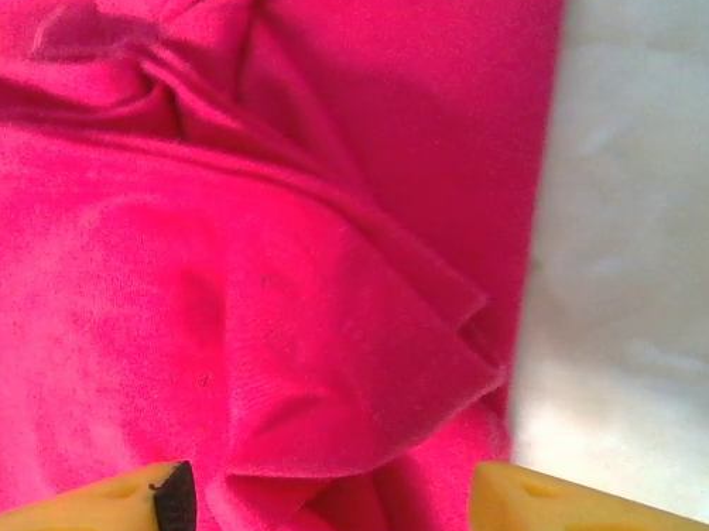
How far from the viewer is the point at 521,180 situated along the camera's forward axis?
119 mm

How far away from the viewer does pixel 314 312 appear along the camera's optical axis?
0.373 ft

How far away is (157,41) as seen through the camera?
12.5 centimetres

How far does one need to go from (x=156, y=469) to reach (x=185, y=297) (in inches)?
2.07

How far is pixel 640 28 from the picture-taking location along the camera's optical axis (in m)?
0.114

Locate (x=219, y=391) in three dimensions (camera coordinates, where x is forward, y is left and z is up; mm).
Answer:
(131, 32, -30)

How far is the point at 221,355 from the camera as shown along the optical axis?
5.15 inches

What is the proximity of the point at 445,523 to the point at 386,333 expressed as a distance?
0.048 metres

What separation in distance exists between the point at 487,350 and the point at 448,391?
0.017 meters

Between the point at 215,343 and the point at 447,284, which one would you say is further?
the point at 215,343

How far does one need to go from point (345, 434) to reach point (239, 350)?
31 millimetres

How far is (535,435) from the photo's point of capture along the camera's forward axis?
121 mm

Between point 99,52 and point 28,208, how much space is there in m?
0.042

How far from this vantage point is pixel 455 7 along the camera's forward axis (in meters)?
0.121

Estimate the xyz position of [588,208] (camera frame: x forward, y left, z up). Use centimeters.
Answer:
(11.8, -4.8, 1.2)

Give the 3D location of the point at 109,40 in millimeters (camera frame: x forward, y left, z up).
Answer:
(131, 59, 54)

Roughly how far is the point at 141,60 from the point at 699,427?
5.44 inches

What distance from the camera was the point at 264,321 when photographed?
0.119 meters

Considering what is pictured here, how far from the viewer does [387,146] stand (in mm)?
125
